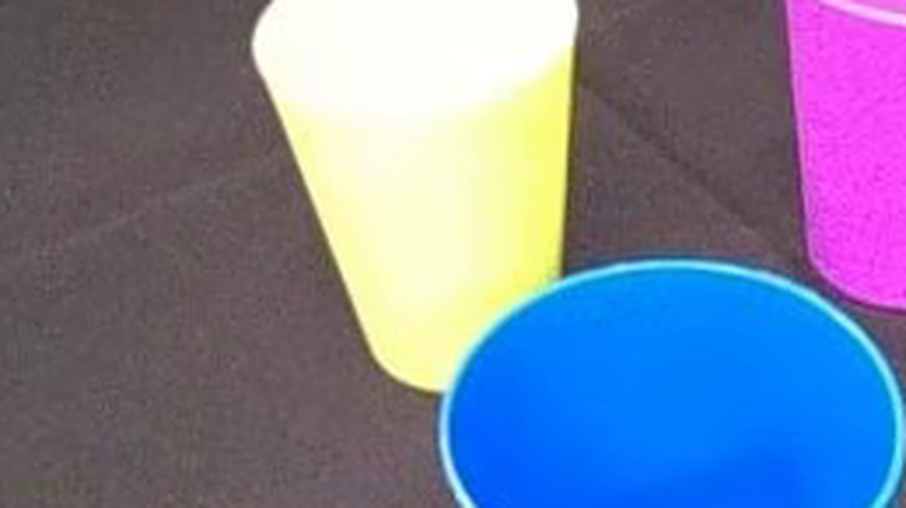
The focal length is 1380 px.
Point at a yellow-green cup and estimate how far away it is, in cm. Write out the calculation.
Location: (425, 145)
Opposite edges: (314, 206), (571, 105)
Size in pixels = √((571 − 314)² + (206 − 105)²) = 276 px
Actual size ≈ 5.5 cm
Distance from the camera = focal length × actual size ÷ size in pixels = 1380 × 5.5 ÷ 276 = 27.5 cm
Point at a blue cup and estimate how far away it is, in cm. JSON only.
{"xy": [669, 485], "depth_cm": 23.6}
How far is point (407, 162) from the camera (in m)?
0.254
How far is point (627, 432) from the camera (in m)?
0.228
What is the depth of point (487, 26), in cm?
29.0
